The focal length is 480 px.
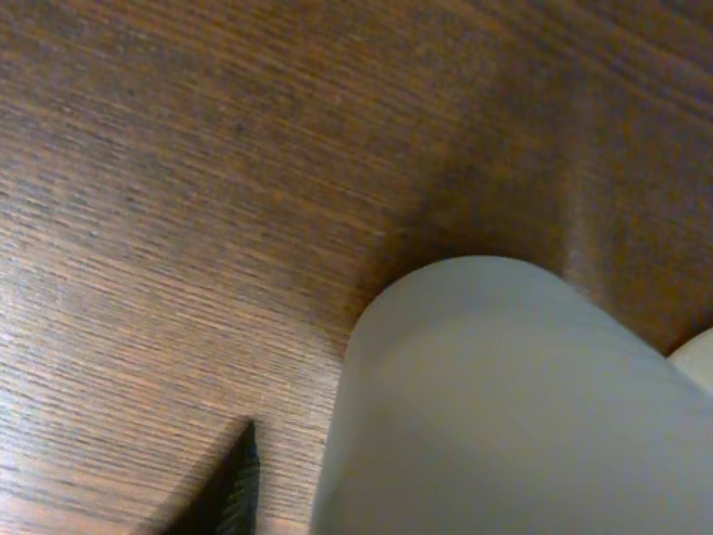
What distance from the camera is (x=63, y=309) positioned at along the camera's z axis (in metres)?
0.109

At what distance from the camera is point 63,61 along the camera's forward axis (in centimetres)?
8.6

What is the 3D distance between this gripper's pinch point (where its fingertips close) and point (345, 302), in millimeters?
34

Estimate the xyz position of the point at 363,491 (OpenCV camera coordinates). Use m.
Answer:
(0.001, 0.029, 0.062)

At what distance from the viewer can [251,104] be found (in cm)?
9.4

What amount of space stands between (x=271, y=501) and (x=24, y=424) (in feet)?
0.242

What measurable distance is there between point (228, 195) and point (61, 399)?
0.241 ft

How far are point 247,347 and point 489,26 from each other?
0.288ft

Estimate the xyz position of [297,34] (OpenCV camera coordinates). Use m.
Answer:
(-0.011, -0.044, 0.089)

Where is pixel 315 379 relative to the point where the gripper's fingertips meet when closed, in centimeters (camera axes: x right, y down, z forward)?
(-0.1, -0.4, 3.2)

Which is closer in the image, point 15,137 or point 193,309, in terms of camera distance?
point 15,137

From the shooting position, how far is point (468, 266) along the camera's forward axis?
10.8 cm

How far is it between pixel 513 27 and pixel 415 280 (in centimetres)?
5.3

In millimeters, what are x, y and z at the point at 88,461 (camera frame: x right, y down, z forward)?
(-77, 56, 131)

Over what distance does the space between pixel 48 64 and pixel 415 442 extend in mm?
93

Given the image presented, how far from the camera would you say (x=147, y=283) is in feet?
0.356

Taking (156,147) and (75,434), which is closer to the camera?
(156,147)

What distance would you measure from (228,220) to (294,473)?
0.081 m

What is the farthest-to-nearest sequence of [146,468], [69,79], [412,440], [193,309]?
[146,468] > [193,309] > [69,79] > [412,440]

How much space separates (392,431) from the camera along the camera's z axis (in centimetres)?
6.8

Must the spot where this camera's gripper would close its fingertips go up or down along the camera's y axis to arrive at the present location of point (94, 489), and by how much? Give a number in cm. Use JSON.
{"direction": "down", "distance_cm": 3.2}

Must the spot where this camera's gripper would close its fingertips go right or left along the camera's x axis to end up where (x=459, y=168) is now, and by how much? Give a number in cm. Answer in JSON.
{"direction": "right", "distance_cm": 3.1}

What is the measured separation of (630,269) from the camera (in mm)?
122

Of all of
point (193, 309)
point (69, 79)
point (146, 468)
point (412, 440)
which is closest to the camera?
point (412, 440)

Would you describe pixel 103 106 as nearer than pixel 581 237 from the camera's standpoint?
Yes

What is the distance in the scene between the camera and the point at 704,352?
135 millimetres

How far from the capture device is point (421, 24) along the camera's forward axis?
0.092 metres
